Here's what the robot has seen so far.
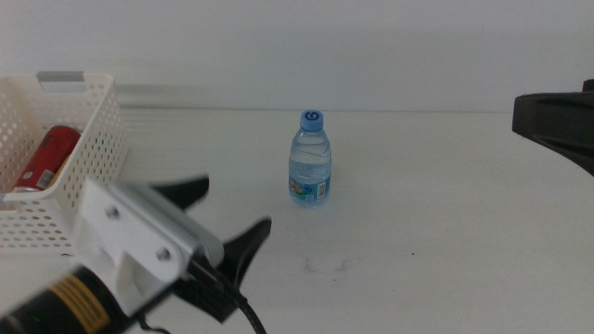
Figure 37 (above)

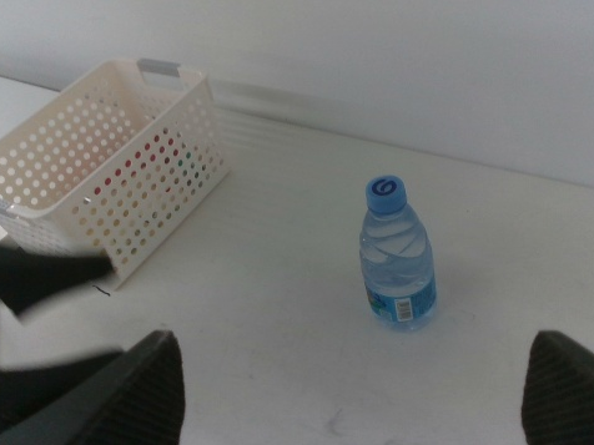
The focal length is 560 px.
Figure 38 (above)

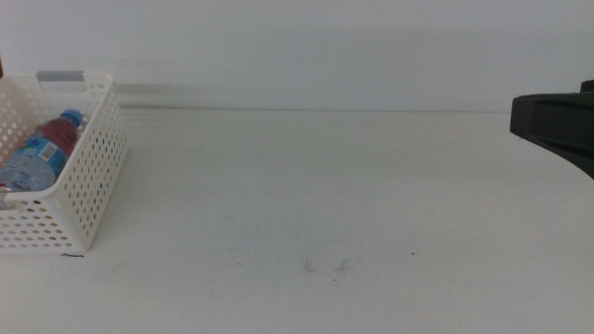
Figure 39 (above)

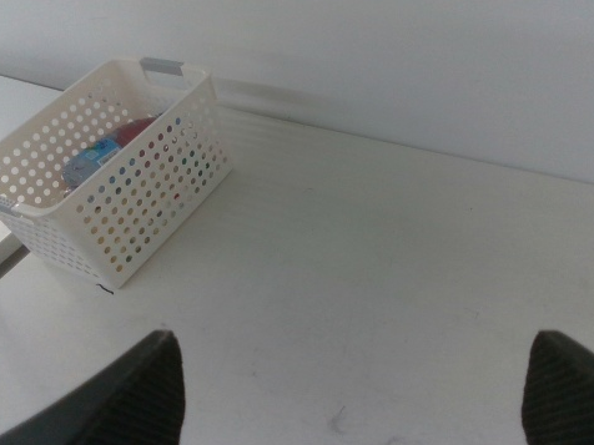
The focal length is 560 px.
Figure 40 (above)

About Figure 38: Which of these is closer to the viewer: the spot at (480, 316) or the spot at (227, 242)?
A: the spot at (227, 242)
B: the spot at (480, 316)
B
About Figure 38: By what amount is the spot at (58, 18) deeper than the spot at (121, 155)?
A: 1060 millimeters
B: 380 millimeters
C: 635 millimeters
B
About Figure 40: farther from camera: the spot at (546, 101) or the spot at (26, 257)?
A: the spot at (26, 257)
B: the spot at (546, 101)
A
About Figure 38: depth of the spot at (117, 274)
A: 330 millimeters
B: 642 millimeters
B
